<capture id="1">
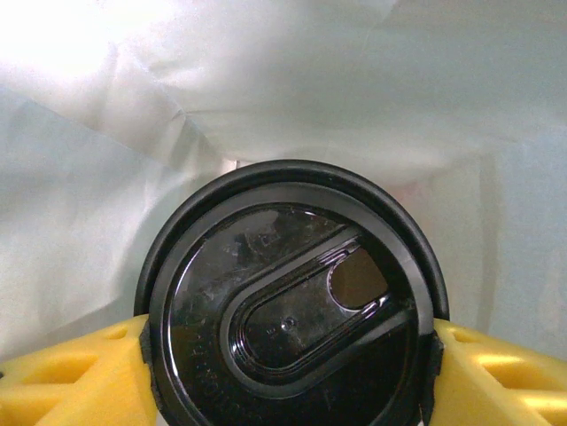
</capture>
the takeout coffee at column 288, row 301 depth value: 9 cm
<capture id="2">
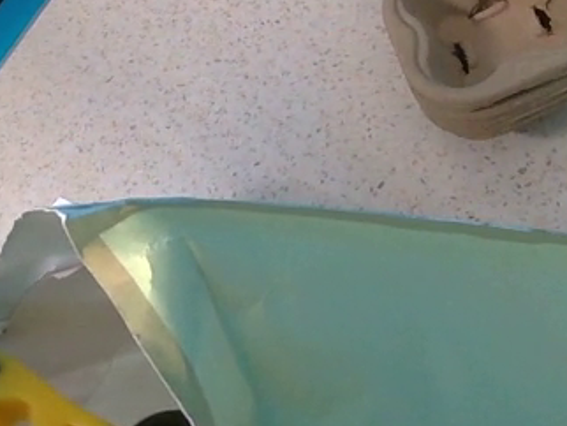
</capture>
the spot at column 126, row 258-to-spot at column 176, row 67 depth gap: 46 cm
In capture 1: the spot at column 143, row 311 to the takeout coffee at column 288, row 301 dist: 4 cm
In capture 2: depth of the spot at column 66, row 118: 60 cm
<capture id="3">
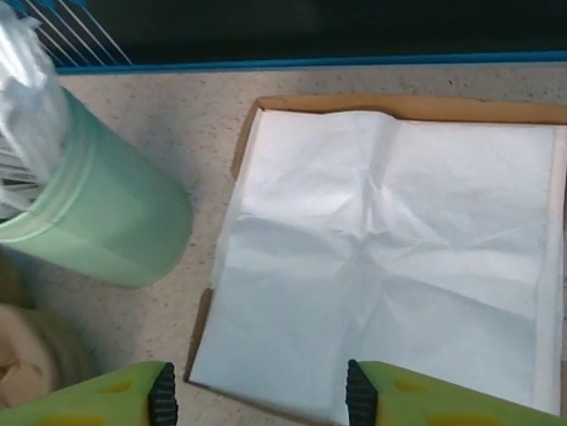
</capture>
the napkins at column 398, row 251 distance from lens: 30 cm
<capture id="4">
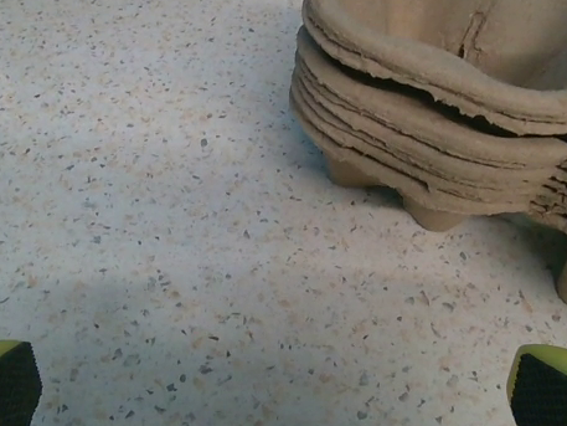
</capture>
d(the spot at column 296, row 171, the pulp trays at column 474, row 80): 10 cm
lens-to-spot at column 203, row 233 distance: 20 cm
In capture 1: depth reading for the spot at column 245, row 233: 9 cm
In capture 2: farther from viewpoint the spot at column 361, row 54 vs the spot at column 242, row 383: The spot at column 361, row 54
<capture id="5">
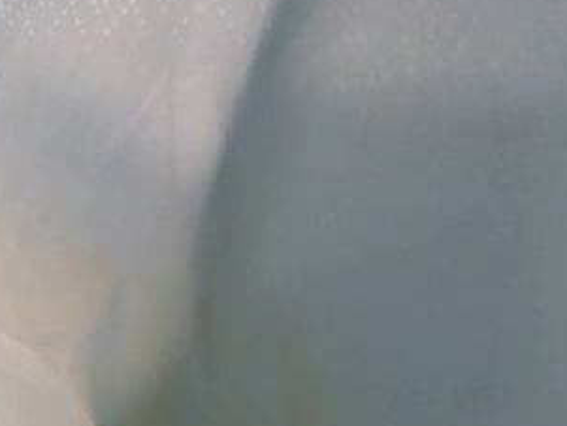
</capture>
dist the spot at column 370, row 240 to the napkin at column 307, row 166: 2 cm
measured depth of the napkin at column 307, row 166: 17 cm
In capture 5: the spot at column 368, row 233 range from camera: 17 cm
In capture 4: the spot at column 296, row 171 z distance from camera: 22 cm
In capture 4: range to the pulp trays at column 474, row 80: 14 cm
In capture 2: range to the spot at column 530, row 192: 41 cm
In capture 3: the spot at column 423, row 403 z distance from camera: 7 cm
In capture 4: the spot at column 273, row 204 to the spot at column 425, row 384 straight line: 9 cm
